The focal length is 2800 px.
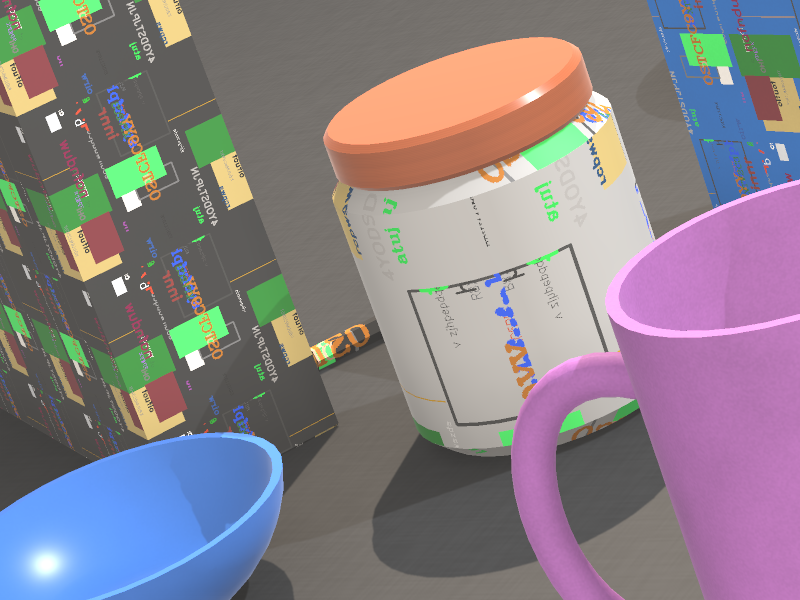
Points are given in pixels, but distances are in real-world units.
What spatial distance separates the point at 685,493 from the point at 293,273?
0.48 metres

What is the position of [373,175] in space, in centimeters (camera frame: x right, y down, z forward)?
(-0.8, -3.6, 80.6)

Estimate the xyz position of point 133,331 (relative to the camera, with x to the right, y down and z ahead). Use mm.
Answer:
(-82, 10, 862)

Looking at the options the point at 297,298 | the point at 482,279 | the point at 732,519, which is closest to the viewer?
the point at 732,519

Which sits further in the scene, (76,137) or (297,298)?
(297,298)

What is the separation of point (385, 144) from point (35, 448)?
0.773ft

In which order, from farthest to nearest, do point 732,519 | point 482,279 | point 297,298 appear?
point 297,298 > point 482,279 > point 732,519

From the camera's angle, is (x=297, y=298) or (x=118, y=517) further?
(x=297, y=298)

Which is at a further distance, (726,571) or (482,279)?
(482,279)

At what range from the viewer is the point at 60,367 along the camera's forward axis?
0.92m

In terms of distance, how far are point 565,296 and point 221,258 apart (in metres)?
0.12

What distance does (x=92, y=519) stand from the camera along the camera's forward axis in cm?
84.6

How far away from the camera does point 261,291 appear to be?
0.88m

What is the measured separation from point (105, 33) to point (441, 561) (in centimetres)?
19.3

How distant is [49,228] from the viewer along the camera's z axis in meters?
0.86

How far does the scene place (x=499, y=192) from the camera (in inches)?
31.26

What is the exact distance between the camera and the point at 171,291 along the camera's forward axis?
866mm

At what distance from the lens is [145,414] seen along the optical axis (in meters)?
0.87

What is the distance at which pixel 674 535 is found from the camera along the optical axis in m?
0.75

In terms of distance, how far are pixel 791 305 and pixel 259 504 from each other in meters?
0.20

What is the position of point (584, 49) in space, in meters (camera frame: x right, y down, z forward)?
(0.079, -0.108, 1.207)

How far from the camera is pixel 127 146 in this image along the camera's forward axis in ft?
2.79

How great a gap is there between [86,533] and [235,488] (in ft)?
0.16
